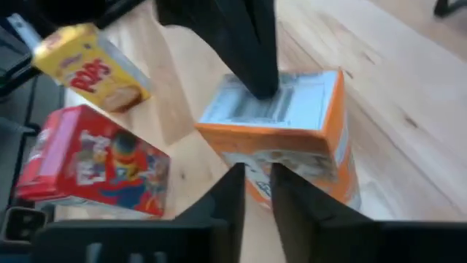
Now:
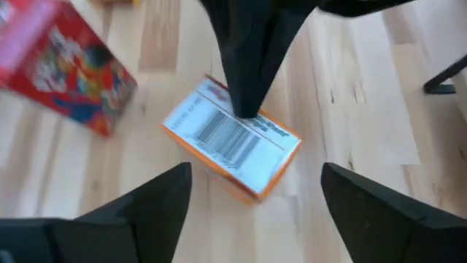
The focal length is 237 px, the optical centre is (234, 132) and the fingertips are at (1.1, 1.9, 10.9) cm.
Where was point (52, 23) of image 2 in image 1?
[79, 126]
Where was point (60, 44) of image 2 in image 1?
[91, 142]
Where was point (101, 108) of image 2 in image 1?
[144, 188]
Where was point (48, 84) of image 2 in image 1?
[89, 178]
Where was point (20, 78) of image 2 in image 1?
[64, 180]
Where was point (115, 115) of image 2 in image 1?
[161, 192]
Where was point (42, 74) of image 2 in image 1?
[82, 171]
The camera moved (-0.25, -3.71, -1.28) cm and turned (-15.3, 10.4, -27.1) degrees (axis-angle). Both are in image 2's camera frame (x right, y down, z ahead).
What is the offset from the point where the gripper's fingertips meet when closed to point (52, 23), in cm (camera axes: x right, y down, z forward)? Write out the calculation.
In image 1: (79, 126)
Lens distortion: small
Without the rotation = (79, 126) rotated by (15.3, -10.4, 27.1) degrees = (33, -46)
Parallax in y = -46 - 23 = -69 px
Pixels from centre = -46 - 132 = -178 px
Depth = (focal length · move down - pixels from centre · move ahead) / parallax = (237 · (-3.71) - (-178) · (-1.28)) / (-69) = (-879.27 - 227.84) / (-69) = -1107.11 / (-69) = 16.0 cm
Right of the camera ≈ -12.4 cm
Down from the camera ≈ -7.5 cm
Offset = (right, down, depth) - fingertips = (-12.4, -7.5, 16.0) - (1.1, 1.9, 10.9) = (-13.5, -9.4, 5.1) cm
Between the fingers? no
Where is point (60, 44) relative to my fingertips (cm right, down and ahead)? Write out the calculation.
In image 1: (91, 142)
Lens distortion: small
Without the rotation = (91, 142) rotated by (15.3, -10.4, 27.1) degrees = (43, -17)
Parallax in y = -17 - 44 = -61 px
Pixels from centre = -17 - 132 = -149 px
Depth = (focal length · move down - pixels from centre · move ahead) / parallax = (237 · (-3.71) - (-149) · (-1.28)) / (-61) = (-879.27 - 190.72) / (-61) = -1069.99 / (-61) = 17.5 cm
Right of the camera ≈ -13.0 cm
Down from the camera ≈ -6.6 cm
Offset = (right, down, depth) - fingertips = (-13.0, -6.6, 17.5) - (1.1, 1.9, 10.9) = (-14.1, -8.5, 6.6) cm
Between the fingers? no
